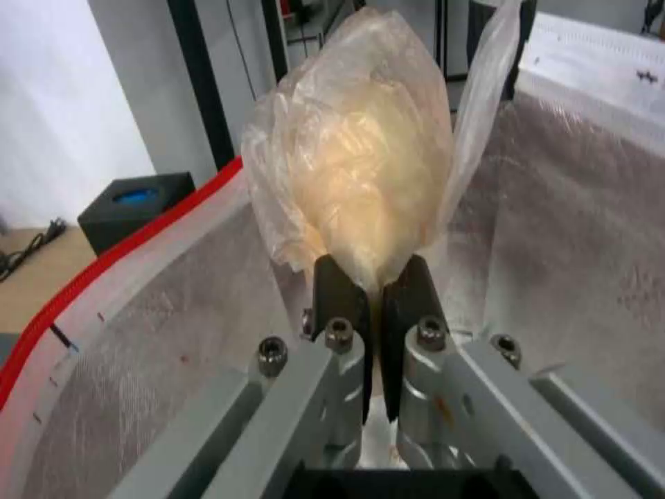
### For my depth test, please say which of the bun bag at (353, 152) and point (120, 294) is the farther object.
Point (120, 294)

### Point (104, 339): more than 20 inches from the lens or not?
No

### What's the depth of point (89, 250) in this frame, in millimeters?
803 millimeters

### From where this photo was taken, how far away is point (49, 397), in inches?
7.5 inches

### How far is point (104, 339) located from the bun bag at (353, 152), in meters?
0.192 meters

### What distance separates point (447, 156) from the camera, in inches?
5.3 inches

